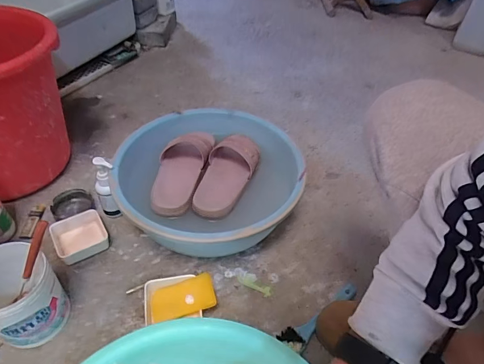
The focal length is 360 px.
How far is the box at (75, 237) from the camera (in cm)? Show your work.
Endpoints: (54, 247), (106, 228)
True size ~ 10.4 cm
Apparent size = sqrt((106 - 54)**2 + (247 - 228)**2) = 55 px
Distance from the camera = focal length * true size / apparent size = 360 * 10.4 / 55 = 68.1 cm
